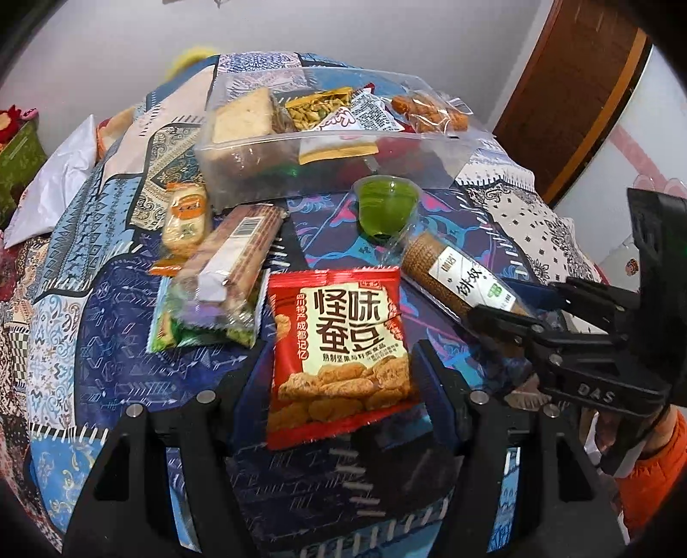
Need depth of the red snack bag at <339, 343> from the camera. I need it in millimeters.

123

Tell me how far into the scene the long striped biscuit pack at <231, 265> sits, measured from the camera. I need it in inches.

5.0

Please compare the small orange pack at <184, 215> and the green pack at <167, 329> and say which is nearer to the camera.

green pack

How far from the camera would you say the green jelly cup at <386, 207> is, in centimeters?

19.1

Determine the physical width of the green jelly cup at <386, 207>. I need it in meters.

0.046

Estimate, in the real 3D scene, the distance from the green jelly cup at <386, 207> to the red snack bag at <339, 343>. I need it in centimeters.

11.3

